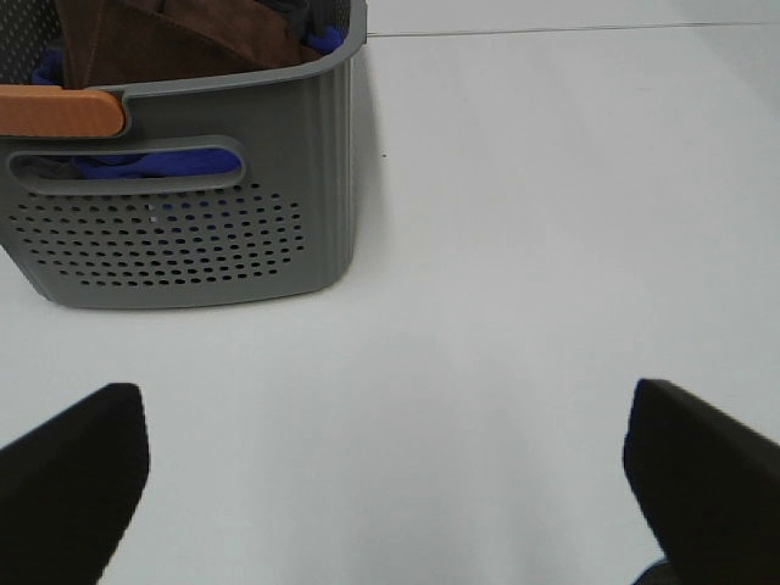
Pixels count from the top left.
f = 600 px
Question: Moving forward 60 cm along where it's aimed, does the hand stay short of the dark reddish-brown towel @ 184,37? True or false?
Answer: False

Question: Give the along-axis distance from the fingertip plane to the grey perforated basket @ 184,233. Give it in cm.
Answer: Approximately 25.2 cm

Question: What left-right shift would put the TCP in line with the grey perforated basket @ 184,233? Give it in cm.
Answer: Left: 12.0 cm

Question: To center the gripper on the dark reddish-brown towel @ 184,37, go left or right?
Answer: Left

